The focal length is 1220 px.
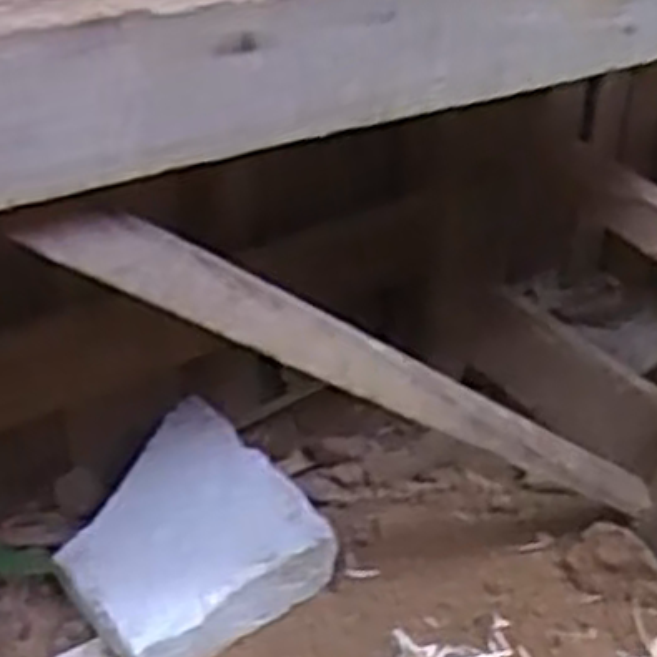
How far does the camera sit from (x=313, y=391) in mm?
1253

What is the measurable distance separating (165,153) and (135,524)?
0.574 metres

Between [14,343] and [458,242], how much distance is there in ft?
1.468

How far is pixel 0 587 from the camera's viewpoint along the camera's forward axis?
104.3 cm

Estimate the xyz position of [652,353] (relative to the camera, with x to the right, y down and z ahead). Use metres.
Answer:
(0.342, 0.026, 1.270)

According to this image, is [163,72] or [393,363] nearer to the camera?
[163,72]

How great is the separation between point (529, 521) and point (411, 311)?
0.882 feet

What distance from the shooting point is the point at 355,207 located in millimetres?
1111

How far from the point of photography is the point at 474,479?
1.194 m

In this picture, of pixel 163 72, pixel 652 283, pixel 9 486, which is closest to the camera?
pixel 163 72

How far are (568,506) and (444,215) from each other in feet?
0.992

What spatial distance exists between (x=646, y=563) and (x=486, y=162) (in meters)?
0.390

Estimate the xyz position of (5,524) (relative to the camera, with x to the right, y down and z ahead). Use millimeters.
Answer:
(-289, 177, 1113)

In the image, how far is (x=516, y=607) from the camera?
1034 millimetres

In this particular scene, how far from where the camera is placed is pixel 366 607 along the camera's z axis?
105.4 cm

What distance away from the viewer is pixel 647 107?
125.5 cm

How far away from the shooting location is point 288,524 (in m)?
1.028

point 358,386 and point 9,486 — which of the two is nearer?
point 358,386

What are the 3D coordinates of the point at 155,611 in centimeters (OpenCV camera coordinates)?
(-13.8, 22.7, 97.8)

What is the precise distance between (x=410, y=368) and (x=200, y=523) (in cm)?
35.1

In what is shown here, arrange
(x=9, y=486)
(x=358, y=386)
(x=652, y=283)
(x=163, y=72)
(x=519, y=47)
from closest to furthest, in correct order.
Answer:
(x=163, y=72), (x=519, y=47), (x=358, y=386), (x=9, y=486), (x=652, y=283)

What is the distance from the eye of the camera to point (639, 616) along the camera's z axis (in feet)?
3.312

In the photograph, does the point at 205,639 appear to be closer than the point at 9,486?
Yes
